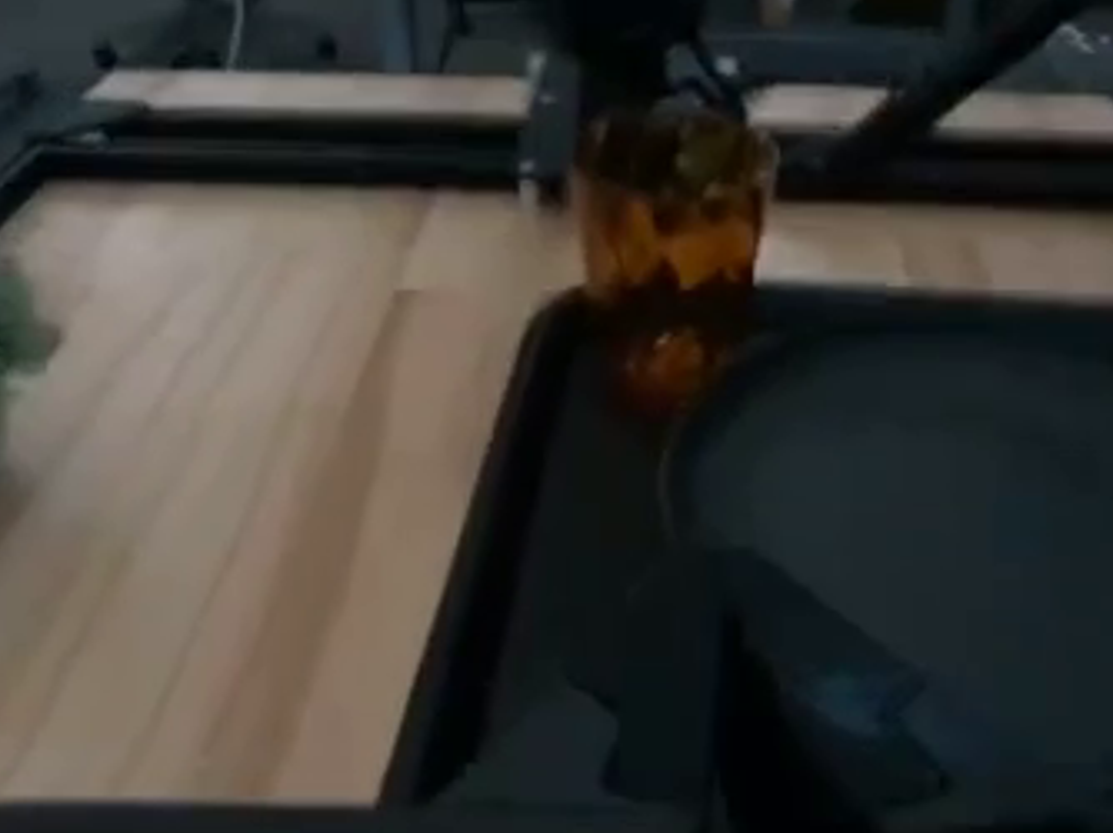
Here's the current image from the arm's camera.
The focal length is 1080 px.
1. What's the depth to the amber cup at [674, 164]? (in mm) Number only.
458
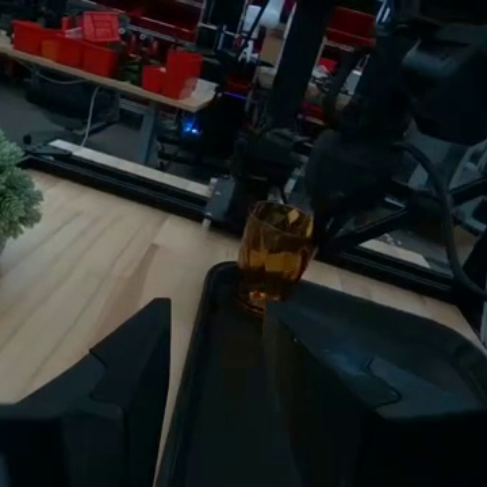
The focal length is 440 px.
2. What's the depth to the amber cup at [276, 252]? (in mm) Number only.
472
